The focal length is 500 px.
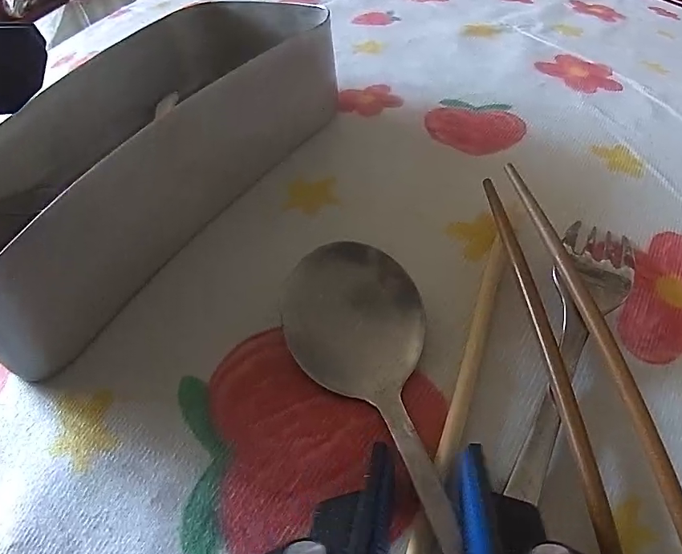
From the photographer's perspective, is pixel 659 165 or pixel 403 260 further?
pixel 659 165

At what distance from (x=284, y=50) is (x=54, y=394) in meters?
0.160

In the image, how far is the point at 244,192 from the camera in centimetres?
21.3

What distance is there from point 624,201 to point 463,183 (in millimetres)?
71

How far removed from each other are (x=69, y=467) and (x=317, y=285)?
4.02 inches

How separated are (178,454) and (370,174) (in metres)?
0.136

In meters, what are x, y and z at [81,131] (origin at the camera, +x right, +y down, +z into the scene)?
(-0.149, -0.085, 0.245)

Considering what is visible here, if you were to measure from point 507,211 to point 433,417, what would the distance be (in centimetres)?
9.3

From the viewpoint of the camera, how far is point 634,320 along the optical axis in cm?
14.6

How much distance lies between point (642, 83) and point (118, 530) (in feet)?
1.170

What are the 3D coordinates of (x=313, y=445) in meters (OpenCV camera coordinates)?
(-0.009, 0.047, 0.133)

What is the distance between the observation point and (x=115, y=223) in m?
0.161

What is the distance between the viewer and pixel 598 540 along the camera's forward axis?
0.327 ft

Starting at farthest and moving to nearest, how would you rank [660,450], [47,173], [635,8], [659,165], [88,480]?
1. [635,8]
2. [47,173]
3. [659,165]
4. [88,480]
5. [660,450]

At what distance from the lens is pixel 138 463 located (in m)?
0.135

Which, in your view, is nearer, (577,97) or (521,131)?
(521,131)

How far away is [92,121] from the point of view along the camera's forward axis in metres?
0.249

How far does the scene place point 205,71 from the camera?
0.959 feet

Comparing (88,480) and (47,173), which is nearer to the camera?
(88,480)

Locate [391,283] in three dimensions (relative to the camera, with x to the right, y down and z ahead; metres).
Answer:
(0.016, 0.002, 0.153)

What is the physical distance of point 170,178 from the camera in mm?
174

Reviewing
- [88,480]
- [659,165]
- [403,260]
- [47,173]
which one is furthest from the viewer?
[47,173]

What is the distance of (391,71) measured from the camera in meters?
0.279
